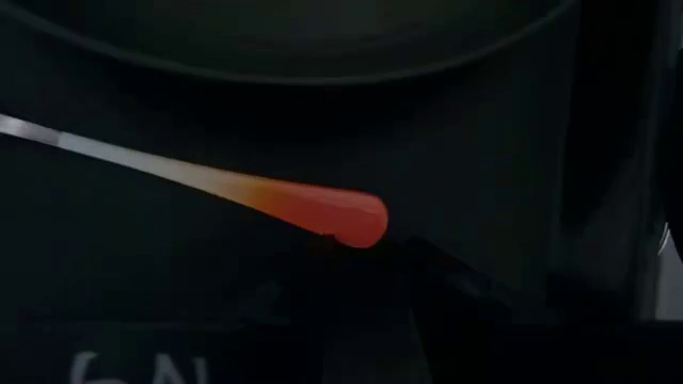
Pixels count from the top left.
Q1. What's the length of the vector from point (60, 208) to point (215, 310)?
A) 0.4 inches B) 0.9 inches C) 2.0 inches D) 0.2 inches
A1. C

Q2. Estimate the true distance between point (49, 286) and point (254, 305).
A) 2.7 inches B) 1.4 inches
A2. A

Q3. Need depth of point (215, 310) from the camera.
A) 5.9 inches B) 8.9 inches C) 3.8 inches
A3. C

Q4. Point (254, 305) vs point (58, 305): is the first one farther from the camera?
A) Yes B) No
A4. B

